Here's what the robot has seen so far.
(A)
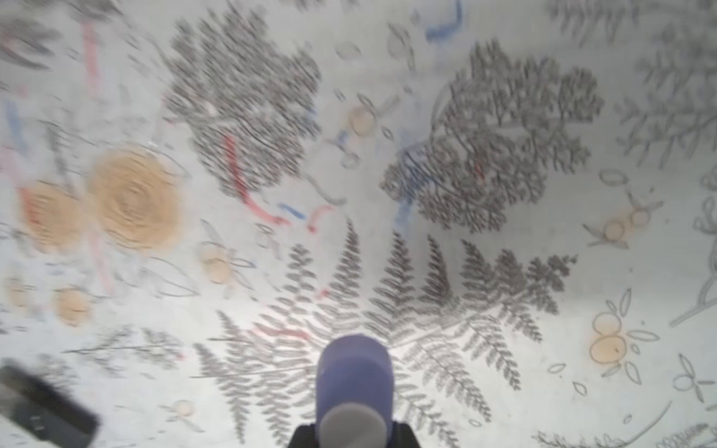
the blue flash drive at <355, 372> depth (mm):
80
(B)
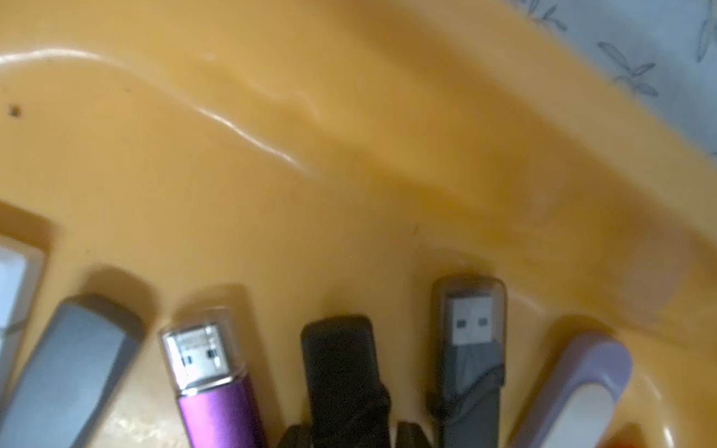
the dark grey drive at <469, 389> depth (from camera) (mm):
95
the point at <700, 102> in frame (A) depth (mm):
121
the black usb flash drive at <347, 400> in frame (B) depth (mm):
91
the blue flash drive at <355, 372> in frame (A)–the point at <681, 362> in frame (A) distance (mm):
136
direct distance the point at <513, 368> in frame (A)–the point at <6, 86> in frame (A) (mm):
228
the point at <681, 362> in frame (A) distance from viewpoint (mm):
138
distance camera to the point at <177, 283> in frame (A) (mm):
153
